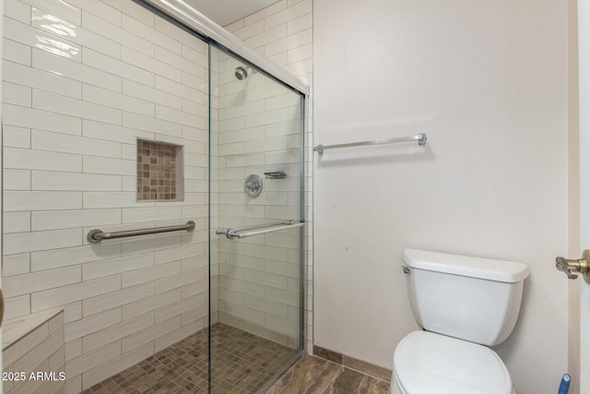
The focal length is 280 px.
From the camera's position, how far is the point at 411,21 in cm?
145

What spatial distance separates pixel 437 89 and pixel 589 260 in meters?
1.05

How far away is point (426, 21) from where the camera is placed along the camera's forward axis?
1.41 metres

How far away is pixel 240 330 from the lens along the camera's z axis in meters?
1.42

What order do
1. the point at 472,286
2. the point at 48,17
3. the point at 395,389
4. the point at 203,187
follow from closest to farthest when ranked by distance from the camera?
the point at 395,389
the point at 472,286
the point at 48,17
the point at 203,187

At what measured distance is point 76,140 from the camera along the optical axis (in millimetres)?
1462

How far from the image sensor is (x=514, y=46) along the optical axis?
122 cm

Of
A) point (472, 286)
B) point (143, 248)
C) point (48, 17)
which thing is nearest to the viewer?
point (472, 286)

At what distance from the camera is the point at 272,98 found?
5.31 ft

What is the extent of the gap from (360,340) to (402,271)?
0.49 m

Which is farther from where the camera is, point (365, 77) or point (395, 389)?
point (365, 77)

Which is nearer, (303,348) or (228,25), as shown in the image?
(303,348)

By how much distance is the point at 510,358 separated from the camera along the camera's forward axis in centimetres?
124

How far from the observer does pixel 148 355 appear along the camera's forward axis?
1.79 meters

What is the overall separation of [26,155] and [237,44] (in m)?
1.12

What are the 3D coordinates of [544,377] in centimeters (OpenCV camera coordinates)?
(106, 77, 118)

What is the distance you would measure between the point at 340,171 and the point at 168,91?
1311 mm

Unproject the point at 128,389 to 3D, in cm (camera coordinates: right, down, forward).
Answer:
(-93, 108, 155)

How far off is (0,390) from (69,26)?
165cm

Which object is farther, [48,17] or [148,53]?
[148,53]

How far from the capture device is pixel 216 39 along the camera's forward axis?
1249mm

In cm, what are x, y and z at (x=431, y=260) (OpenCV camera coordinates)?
(61, 28, 123)

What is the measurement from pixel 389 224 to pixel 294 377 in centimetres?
102
